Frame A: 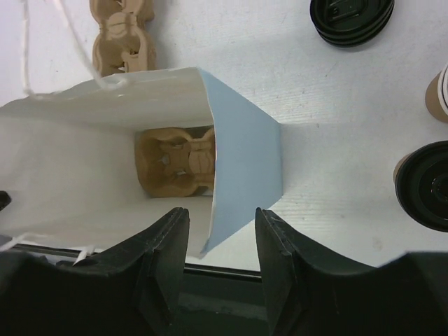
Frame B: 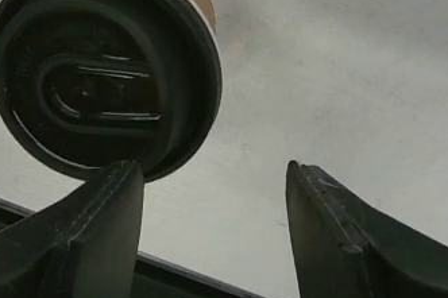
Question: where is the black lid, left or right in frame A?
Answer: right

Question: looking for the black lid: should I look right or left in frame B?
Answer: left

